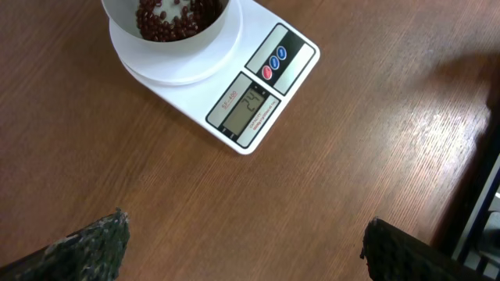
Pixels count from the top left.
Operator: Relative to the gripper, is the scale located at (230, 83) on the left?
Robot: yep
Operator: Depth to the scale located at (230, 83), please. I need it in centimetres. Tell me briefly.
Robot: Maybe 27.9 cm.
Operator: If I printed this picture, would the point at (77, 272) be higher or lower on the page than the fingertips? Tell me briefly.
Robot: In the picture, the point at (77, 272) appears lower than the fingertips.
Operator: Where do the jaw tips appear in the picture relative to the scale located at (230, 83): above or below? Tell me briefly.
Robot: In the picture, the jaw tips are below the scale located at (230, 83).
